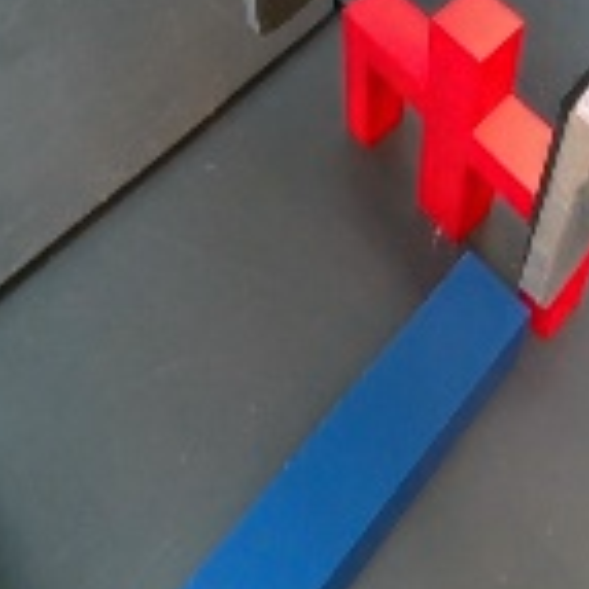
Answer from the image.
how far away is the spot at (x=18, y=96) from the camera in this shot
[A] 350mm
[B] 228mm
[A] 350mm
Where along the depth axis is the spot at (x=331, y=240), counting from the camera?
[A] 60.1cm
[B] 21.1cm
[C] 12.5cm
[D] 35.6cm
[D] 35.6cm
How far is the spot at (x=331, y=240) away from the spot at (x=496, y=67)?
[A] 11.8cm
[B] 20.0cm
[A] 11.8cm
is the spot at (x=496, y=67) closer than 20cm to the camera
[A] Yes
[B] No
[B] No
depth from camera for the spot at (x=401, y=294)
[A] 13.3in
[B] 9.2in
[A] 13.3in
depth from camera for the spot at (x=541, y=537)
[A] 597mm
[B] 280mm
[B] 280mm
